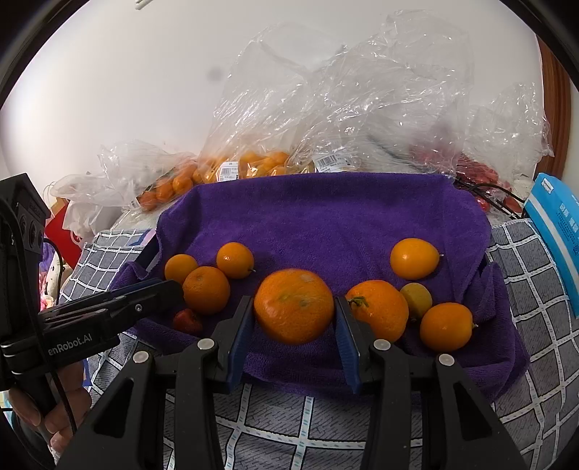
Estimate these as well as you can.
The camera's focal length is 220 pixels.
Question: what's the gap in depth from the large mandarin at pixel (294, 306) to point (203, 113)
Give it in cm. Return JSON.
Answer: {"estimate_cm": 25.3}

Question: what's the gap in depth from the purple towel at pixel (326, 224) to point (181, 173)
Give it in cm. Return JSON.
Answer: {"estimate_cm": 14.8}

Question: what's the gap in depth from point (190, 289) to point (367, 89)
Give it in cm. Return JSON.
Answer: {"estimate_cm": 3.2}

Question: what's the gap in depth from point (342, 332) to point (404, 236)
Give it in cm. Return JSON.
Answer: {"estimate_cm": 10.2}

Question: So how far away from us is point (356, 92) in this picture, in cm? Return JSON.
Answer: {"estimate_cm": 20.3}

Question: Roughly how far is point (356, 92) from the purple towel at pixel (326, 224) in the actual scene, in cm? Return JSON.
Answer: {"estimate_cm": 16.0}

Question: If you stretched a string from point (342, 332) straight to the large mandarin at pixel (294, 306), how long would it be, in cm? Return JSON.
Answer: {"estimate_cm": 2.5}

